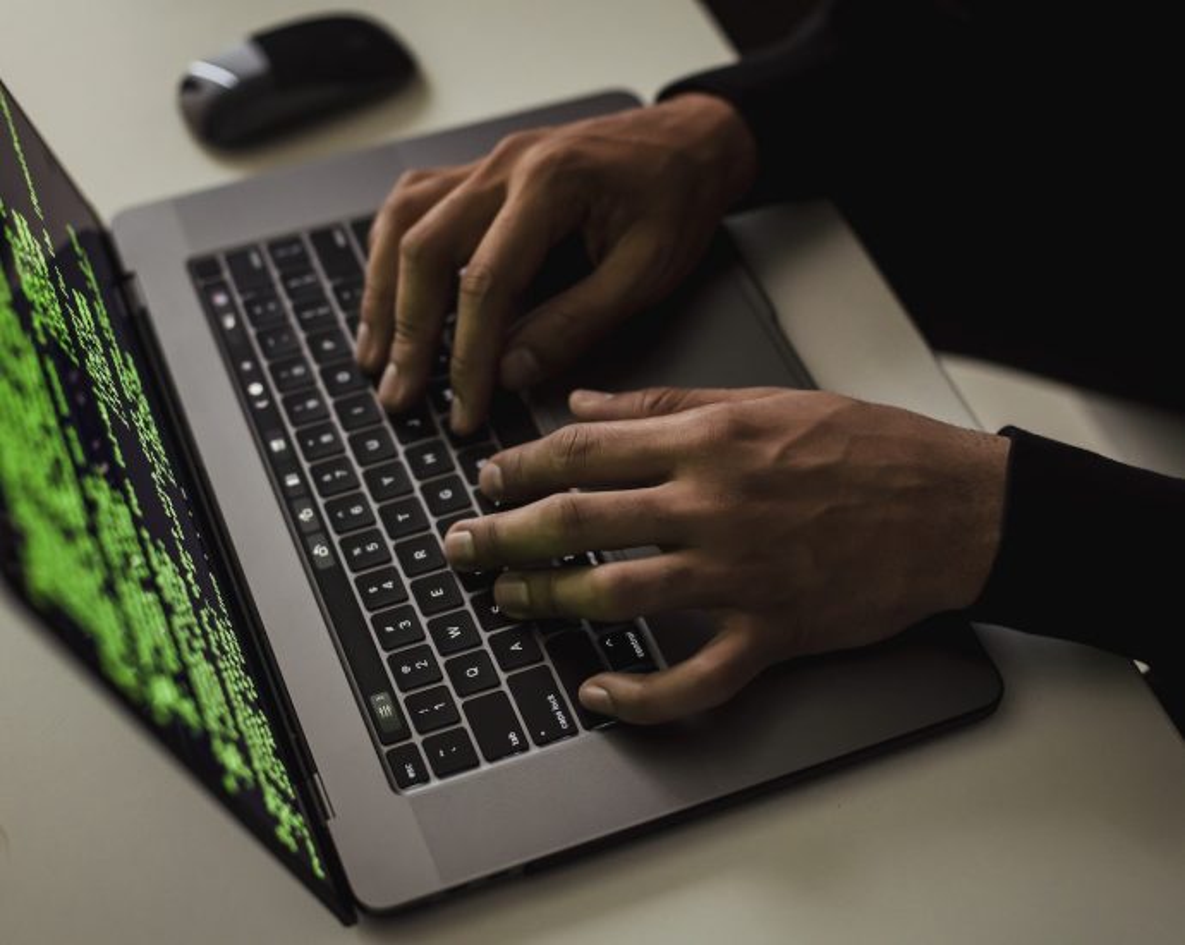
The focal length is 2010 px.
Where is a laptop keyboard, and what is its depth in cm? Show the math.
Position in the image: (395, 523)
Edges: (251, 249), (519, 749)
Size in the image = √((519 − 251)² + (749 − 249)²) = 567 px
Physical size ≈ 20.4 cm
Depth = focal length × physical size ÷ size in the image = 2010 × 20.4 ÷ 567 = 72.3 cm
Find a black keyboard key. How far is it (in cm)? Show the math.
Position in the image: (576, 670)
Edges: (565, 634), (593, 727)
Size in the image = √((593 − 565)² + (727 − 634)²) = 97 px
Physical size ≈ 3.3 cm
Depth = focal length × physical size ÷ size in the image = 2010 × 3.3 ÷ 97 = 68.4 cm
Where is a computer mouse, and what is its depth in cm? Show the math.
Position in the image: (291, 78)
Edges: (181, 110), (402, 45)
Size in the image = √((402 − 181)² + (110 − 45)²) = 230 px
Physical size ≈ 9.6 cm
Depth = focal length × physical size ÷ size in the image = 2010 × 9.6 ÷ 230 = 83.9 cm
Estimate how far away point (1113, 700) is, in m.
0.699
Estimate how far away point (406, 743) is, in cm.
66.8
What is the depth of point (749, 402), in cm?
71.0
